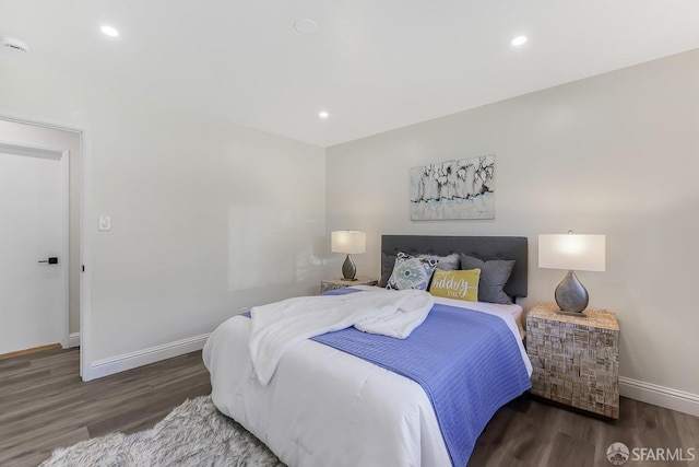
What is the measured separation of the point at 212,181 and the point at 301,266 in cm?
156

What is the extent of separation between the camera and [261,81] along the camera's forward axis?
254 cm

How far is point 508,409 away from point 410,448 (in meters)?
1.41

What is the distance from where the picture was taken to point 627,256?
229 centimetres

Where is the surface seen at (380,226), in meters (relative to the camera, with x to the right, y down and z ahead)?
(0.39, -0.08, 3.85)

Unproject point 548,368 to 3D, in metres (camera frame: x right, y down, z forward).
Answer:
(1.40, 0.94, 2.18)

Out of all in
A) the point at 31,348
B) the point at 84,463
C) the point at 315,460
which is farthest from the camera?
the point at 31,348

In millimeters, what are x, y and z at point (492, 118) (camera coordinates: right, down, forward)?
(1351, -1087, 2943)

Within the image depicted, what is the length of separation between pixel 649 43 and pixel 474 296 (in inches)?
81.0

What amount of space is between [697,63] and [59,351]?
5934 millimetres

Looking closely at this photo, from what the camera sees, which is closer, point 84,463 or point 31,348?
point 84,463

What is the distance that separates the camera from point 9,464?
5.34 ft

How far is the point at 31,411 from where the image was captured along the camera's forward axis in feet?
6.93

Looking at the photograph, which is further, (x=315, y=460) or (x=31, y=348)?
(x=31, y=348)

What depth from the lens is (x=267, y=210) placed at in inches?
149

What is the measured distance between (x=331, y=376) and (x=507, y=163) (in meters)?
2.49

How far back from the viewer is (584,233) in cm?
246

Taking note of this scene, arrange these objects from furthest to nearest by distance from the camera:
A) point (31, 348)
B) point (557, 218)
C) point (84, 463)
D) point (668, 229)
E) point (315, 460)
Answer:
point (31, 348) → point (557, 218) → point (668, 229) → point (84, 463) → point (315, 460)

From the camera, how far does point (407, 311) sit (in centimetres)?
208

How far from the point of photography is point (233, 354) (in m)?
1.87

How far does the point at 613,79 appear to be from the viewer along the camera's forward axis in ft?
7.72

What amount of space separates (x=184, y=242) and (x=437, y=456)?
2.87 meters

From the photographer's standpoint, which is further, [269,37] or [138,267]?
[138,267]
